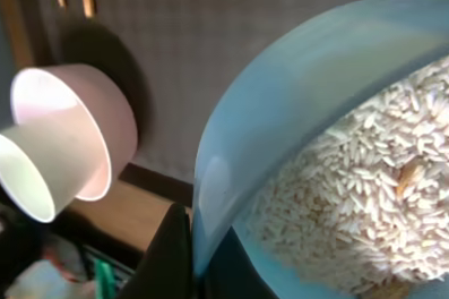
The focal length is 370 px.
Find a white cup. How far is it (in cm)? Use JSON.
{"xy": [46, 153], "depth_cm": 26.1}
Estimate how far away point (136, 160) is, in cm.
33.1
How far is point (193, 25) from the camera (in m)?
0.24
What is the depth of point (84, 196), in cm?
30.5
